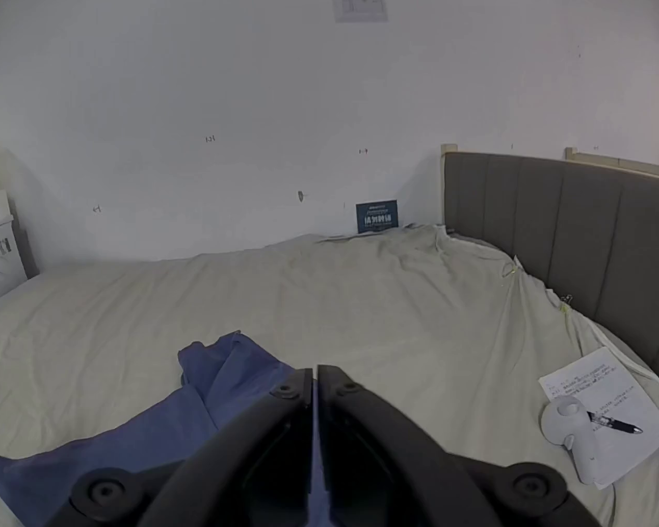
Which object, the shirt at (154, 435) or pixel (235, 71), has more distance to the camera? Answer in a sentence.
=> That's pixel (235, 71).
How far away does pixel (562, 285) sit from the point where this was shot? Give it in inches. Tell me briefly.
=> 19.9 inches from the camera.
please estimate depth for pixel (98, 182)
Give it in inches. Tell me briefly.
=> Approximately 41.5 inches.
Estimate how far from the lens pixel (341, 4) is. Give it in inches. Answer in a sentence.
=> I'd estimate 35.1 inches.
